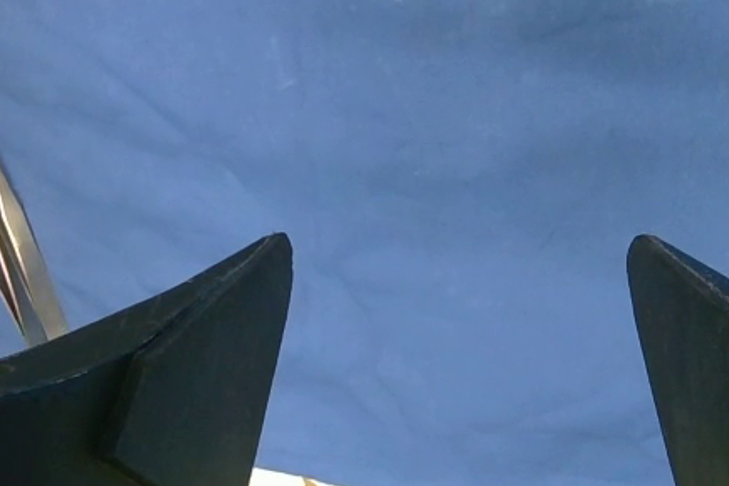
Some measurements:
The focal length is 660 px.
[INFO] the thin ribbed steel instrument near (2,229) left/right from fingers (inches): 8.6 to the left
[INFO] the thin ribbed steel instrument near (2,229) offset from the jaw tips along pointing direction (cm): 9.5
